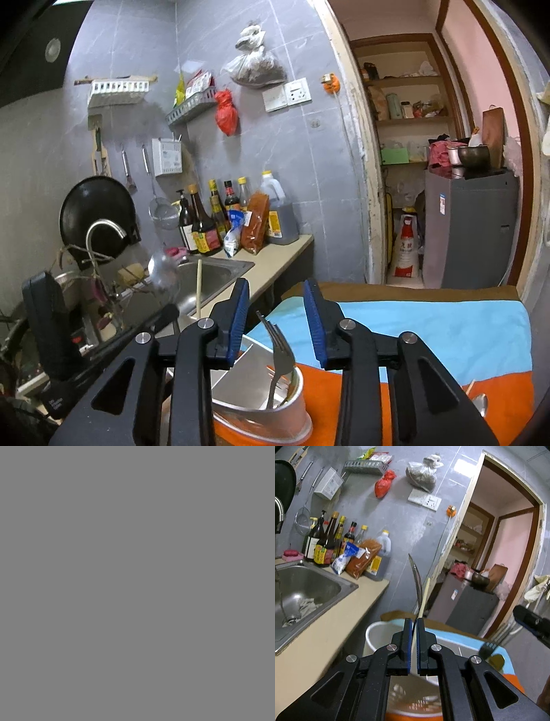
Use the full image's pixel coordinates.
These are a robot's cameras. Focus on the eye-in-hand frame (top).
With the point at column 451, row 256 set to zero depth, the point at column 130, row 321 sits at -39.9 cm.
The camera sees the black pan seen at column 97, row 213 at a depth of 51.7 cm.
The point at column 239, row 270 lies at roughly 59.6 cm from the camera.
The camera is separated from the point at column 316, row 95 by 57.2 cm.
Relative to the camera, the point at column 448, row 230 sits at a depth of 77.9 cm.
